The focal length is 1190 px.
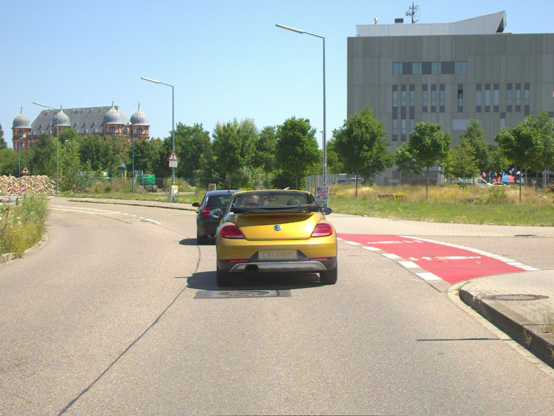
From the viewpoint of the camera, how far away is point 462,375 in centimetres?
929

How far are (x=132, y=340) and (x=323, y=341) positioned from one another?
6.01 feet

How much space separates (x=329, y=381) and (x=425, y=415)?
1457 millimetres

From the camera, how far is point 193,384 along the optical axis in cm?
887

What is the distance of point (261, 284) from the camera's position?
17.5m

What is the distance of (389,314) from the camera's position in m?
13.4

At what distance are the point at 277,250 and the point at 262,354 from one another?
19.5 feet

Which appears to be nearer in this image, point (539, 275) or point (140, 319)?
point (140, 319)

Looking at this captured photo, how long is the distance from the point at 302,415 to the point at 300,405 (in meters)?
0.33

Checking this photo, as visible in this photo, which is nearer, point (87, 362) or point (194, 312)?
point (87, 362)

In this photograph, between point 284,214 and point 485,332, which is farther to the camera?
point 284,214

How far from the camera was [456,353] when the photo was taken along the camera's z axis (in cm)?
1040

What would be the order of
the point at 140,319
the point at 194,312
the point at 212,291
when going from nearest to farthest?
the point at 140,319 < the point at 194,312 < the point at 212,291

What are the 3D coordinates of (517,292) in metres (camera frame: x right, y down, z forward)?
(2.97, 1.03, 14.61)

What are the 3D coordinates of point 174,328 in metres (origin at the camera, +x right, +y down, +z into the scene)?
(-1.07, 1.25, 12.40)

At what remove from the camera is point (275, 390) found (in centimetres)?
858

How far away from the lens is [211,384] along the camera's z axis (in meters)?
8.84

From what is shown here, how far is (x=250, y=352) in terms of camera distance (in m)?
10.6

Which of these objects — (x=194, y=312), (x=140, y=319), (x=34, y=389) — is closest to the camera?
(x=34, y=389)

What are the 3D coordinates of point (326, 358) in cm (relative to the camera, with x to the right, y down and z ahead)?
(42, 129, 1018)

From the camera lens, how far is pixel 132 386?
884 centimetres

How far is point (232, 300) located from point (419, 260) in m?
7.76

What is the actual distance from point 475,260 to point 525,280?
493 centimetres
